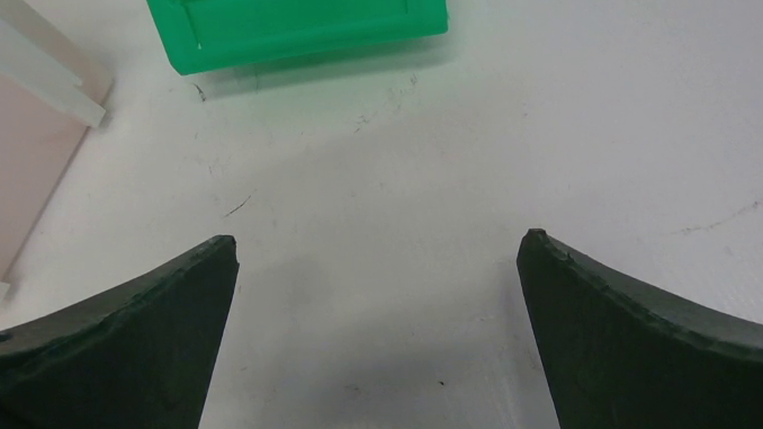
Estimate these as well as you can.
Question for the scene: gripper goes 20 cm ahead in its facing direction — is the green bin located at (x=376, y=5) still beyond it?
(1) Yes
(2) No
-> 2
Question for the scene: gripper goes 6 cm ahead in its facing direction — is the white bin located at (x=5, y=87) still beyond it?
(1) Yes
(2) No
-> 1
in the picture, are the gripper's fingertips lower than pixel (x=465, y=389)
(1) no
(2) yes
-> 1
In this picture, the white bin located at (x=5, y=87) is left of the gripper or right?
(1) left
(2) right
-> 1
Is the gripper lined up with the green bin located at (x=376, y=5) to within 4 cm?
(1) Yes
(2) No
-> 1
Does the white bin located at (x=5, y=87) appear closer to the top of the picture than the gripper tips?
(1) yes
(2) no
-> 1
